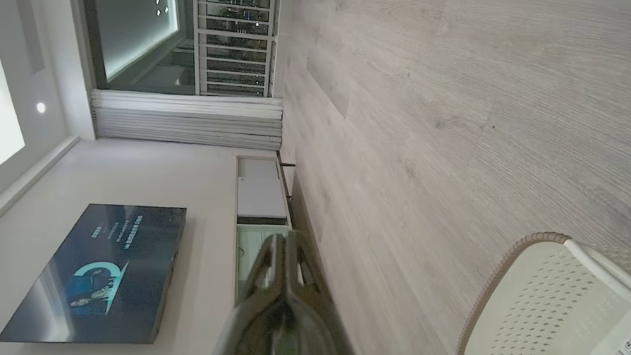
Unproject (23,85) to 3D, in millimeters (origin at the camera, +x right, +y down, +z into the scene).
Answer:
(-2921, -933, 3262)

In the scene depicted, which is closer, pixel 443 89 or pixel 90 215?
pixel 443 89

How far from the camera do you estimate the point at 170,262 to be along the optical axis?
7.051 ft

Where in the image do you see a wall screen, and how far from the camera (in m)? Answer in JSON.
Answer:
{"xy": [101, 272], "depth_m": 1.996}

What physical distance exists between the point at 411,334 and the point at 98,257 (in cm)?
196.4

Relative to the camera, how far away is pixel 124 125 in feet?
12.960

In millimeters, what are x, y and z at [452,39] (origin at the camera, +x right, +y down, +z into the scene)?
(332, -334, 894)

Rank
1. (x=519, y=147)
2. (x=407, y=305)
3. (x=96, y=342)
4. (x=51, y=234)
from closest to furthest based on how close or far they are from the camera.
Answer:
(x=519, y=147) → (x=407, y=305) → (x=96, y=342) → (x=51, y=234)

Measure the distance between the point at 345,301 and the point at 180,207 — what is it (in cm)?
181.9

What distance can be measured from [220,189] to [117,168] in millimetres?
1139

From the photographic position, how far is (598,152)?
1.731ft

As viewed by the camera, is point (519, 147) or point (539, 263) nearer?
point (539, 263)

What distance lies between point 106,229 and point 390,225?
208.0 centimetres

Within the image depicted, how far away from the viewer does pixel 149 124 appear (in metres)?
3.965

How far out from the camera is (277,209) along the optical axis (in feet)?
7.575

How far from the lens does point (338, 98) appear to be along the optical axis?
6.286 feet

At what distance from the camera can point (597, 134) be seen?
0.531 metres

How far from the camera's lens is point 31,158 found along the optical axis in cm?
327.5
